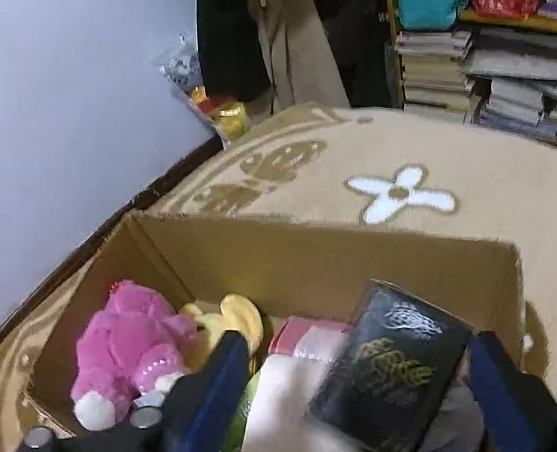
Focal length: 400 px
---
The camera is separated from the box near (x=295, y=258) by 22 centimeters.
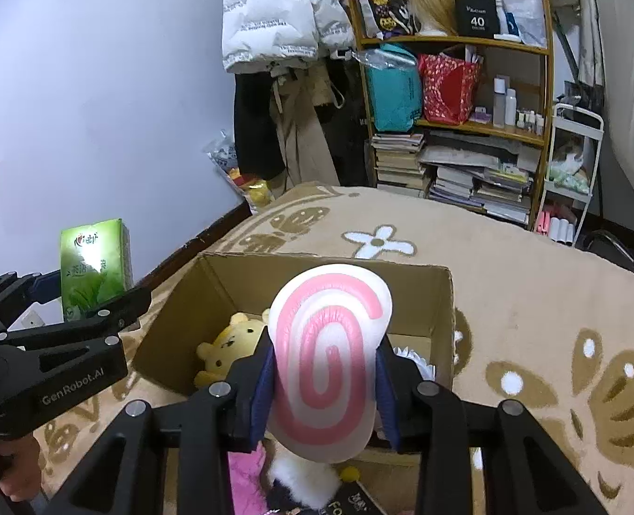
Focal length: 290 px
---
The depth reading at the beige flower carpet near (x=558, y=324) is 25 centimeters.
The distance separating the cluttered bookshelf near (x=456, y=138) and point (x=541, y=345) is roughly 91 centimeters.
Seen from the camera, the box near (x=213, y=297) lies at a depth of 31 centimeters.
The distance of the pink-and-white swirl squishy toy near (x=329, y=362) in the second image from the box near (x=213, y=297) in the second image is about 24 centimeters.
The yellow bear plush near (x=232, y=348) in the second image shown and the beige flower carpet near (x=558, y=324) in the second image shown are 38 centimeters apart.
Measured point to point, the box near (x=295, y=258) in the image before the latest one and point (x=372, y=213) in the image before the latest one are 16 centimeters apart.
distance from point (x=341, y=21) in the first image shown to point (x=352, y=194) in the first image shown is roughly 85 centimeters
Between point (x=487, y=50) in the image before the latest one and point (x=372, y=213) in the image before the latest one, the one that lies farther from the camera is point (x=487, y=50) in the image before the latest one.
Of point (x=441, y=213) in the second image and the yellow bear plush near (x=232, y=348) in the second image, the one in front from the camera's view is the yellow bear plush near (x=232, y=348) in the second image.
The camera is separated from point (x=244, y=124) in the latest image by 99 centimeters.
